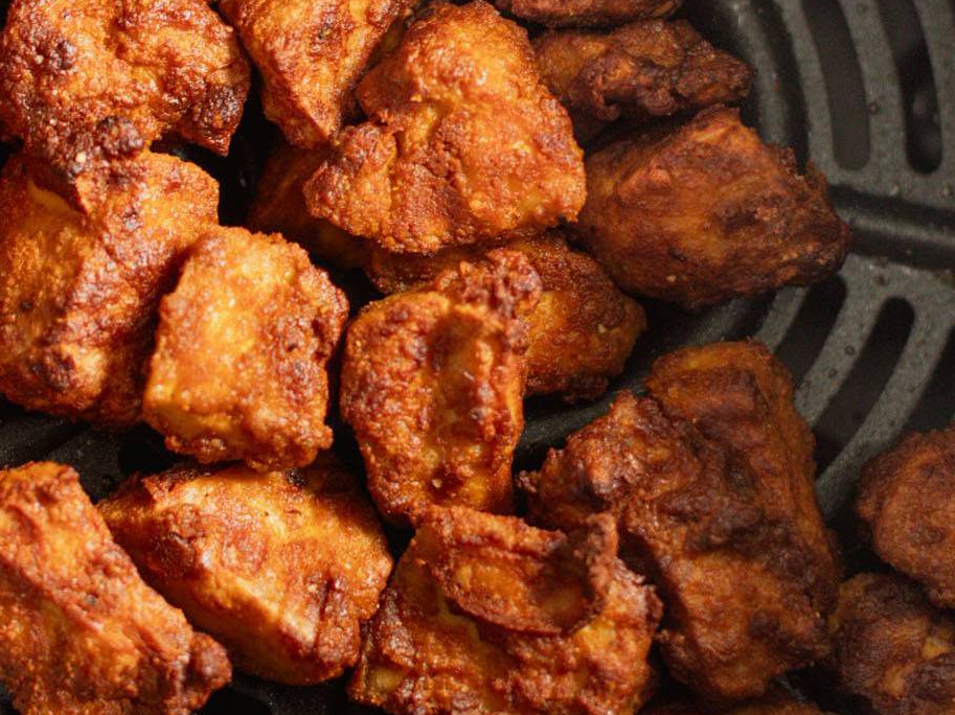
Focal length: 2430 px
[INFO] width of the golden brown tofu piece at <708, 513> in scene: 1.4 inches
